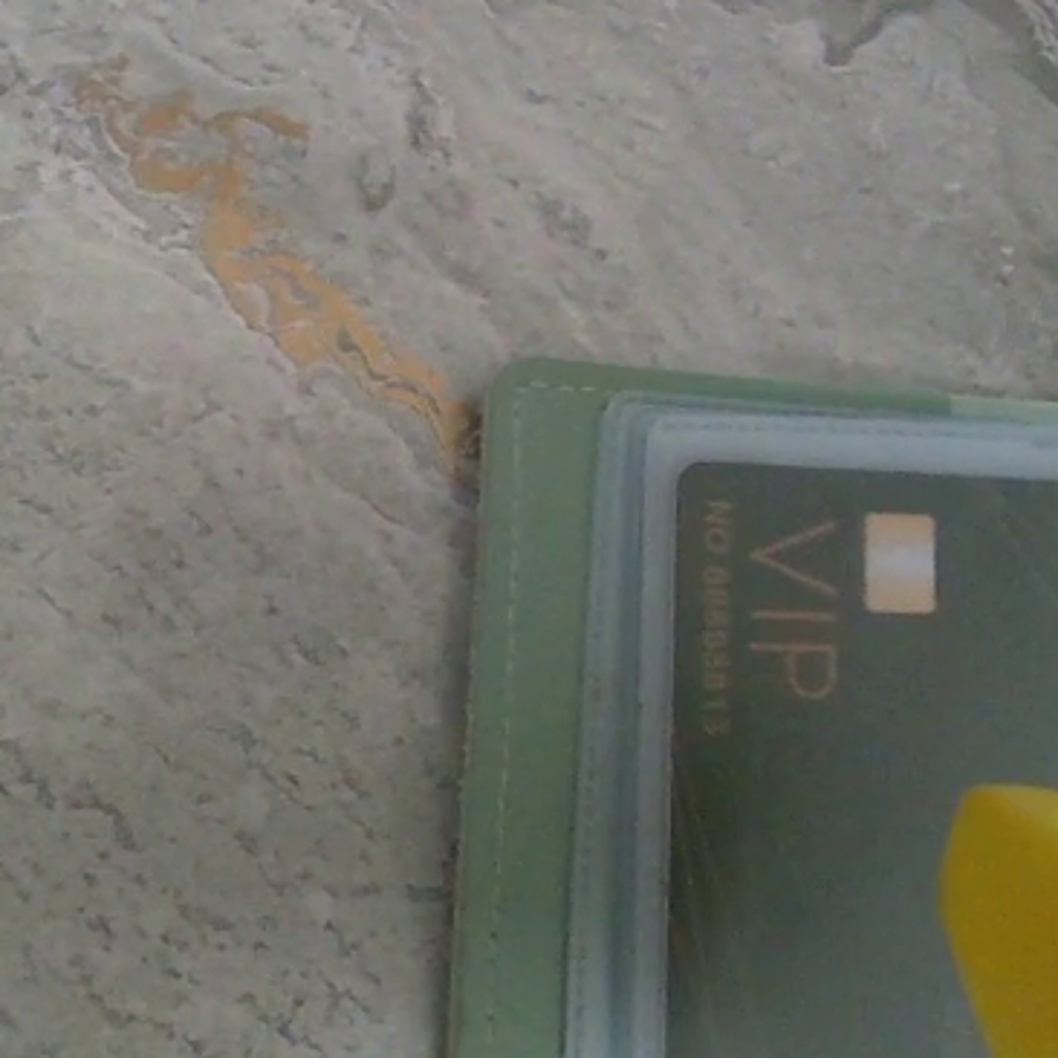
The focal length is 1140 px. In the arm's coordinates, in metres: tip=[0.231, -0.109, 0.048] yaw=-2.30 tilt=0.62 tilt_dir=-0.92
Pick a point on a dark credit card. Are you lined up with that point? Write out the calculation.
Dark credit card: pixel (891, 640)
Going straight down, the gripper lands at: (336, 784)
Gap right in the image ≈ 0.060 m
Gap up in the image ≈ 0.016 m
Image right, in the arm's axes = (cos(yaw), sin(yaw)) = (cos(-2.30), sin(-2.30)) = (-0.666, -0.746)
Image up, in the arm's axes = (-sin(yaw), cos(yaw)) = (0.746, -0.666)
Move = gap right × image right + gap up × image up = 0.060 × (-0.666, -0.746) + 0.016 × (0.746, -0.666) = (-0.028, -0.055) m
New position = tip + move = (0.231, -0.109) + (-0.028, -0.055) = (0.203, -0.164) m
Distance to move = √((-0.028)² + (-0.055)²) = 0.062 m
Lined up (within 0.02 m)? 0.062 ≥ 0.02, so no
